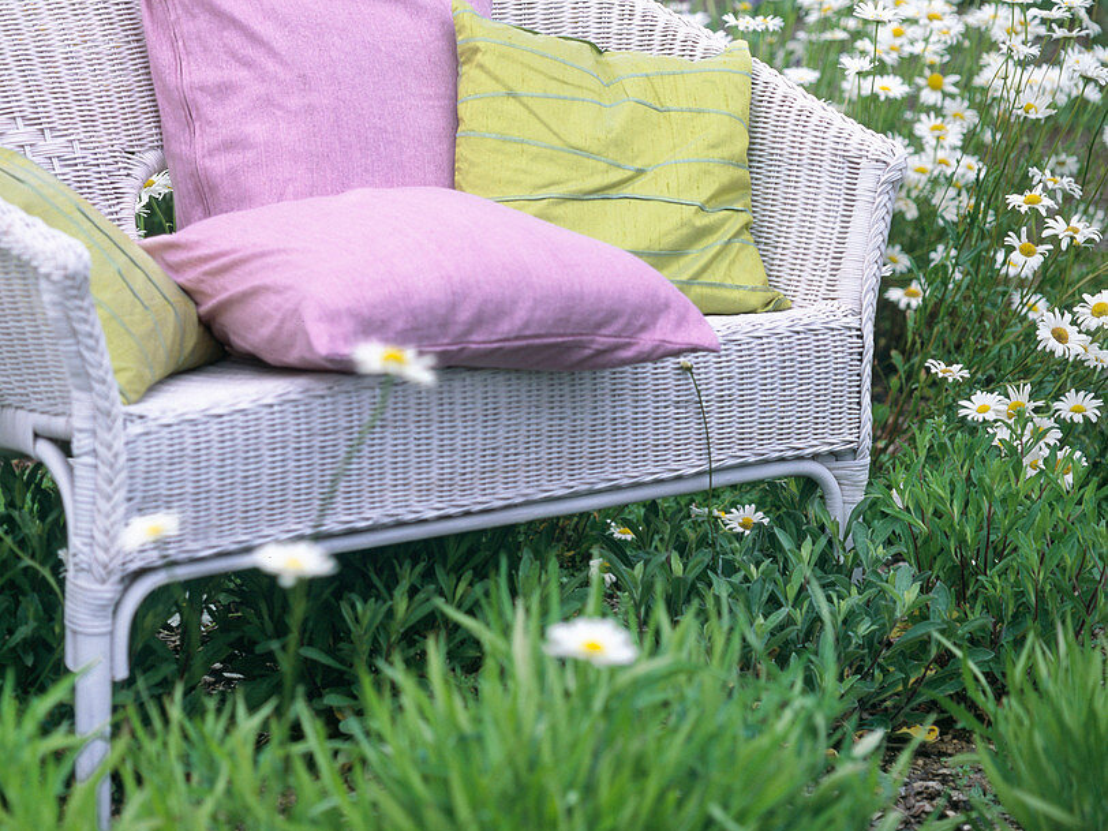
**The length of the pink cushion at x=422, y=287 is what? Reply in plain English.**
Maybe 1.8 feet.

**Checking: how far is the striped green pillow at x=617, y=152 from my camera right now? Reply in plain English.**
That's 8.1 feet.

